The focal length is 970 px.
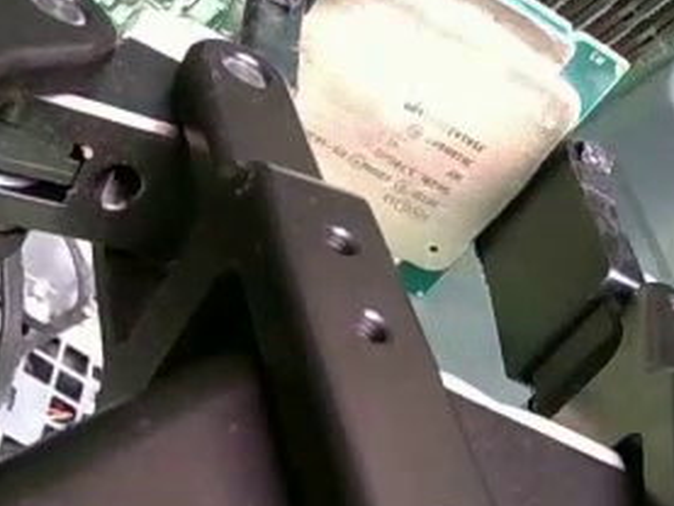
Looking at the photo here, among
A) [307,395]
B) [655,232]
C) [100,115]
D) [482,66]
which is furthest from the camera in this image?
[655,232]

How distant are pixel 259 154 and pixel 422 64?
1.89 inches

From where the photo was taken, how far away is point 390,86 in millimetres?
146

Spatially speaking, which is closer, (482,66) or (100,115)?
(100,115)

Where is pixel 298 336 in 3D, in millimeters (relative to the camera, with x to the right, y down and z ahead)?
(-3, 7, 78)

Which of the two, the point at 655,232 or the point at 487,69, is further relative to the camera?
the point at 655,232

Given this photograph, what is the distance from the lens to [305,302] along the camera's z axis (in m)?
0.08

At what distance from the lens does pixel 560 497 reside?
90 mm

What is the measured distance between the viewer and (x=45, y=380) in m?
0.34

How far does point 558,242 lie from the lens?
14.5 cm

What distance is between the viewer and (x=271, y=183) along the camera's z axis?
9.4cm

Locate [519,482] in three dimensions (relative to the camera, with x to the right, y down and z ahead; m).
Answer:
(0.017, 0.021, 0.089)

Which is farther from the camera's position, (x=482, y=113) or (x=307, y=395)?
(x=482, y=113)

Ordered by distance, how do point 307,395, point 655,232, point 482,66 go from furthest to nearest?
point 655,232 > point 482,66 > point 307,395

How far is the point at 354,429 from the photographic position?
0.07 meters

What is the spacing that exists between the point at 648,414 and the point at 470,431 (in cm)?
2.6

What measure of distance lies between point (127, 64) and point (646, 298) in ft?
0.24

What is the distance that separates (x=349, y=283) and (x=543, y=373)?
2.30 inches

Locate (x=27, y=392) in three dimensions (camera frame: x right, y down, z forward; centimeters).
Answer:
(-10.8, 4.9, 33.6)

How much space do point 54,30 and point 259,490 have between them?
5.7cm

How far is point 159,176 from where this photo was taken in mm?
114

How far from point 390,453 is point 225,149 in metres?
0.04

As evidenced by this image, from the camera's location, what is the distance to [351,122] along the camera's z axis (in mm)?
148
